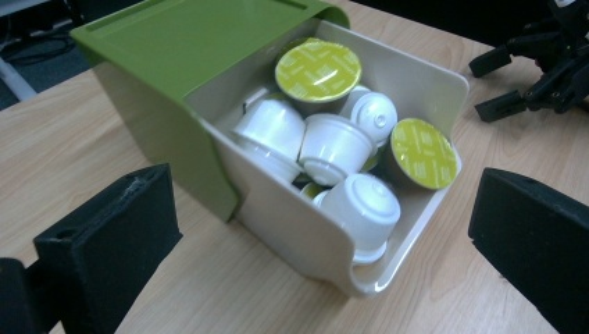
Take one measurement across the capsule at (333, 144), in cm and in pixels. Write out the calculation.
Real span ≈ 4.1 cm
Opposite edges: (310, 177), (349, 122)
Apparent span = √((349 − 310)² + (177 − 122)²) = 67 px
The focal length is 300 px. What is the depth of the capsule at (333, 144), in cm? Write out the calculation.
Distance = focal length × real span / apparent span = 300 × 4.1 / 67 = 18.4 cm
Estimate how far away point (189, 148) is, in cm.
18.4
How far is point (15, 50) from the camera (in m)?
1.586
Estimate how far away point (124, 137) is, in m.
0.318
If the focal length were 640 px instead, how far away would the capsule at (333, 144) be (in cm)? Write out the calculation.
Distance = focal length × real span / apparent span = 640 × 4.1 / 67 = 39.2 cm
